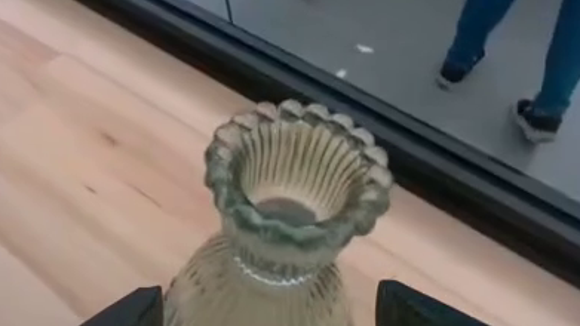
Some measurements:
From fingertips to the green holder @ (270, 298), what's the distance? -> Looks like 0.7 inches.
